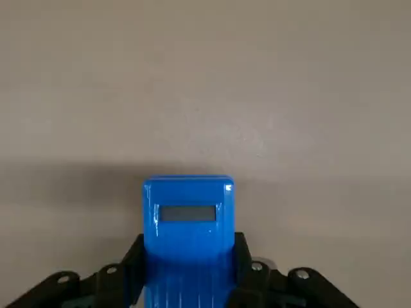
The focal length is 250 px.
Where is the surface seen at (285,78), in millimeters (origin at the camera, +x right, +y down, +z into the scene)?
(62, -61, 194)

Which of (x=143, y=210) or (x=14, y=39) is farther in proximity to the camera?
(x=14, y=39)

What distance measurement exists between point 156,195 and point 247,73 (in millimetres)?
120

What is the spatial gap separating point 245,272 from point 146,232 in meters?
0.056

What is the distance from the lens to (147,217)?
13.0 cm

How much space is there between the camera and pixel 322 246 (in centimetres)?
19.5

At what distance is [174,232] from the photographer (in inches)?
5.11

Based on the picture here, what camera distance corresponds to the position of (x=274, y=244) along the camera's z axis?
192mm

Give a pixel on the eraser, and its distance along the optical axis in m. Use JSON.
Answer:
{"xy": [187, 237], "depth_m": 0.130}

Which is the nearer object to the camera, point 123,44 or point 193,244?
point 193,244

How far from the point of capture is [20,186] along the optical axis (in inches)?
7.00

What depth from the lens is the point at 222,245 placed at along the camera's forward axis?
130 millimetres

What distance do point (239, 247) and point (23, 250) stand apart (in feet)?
0.520

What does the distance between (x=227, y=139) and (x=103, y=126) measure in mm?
93

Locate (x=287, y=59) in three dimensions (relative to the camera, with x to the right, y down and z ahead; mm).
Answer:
(64, -75, 194)

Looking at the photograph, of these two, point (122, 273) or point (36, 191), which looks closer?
point (122, 273)

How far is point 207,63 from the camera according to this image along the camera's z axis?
7.45 inches

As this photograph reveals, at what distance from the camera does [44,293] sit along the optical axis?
9.3 centimetres
